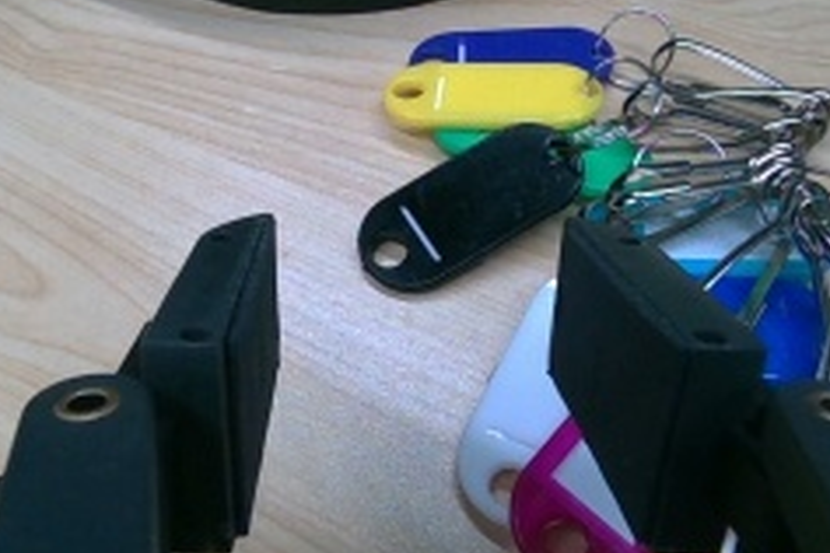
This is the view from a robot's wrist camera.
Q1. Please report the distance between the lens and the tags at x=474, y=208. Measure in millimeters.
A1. 147 mm

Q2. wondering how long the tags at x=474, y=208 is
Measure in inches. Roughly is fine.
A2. 2 in

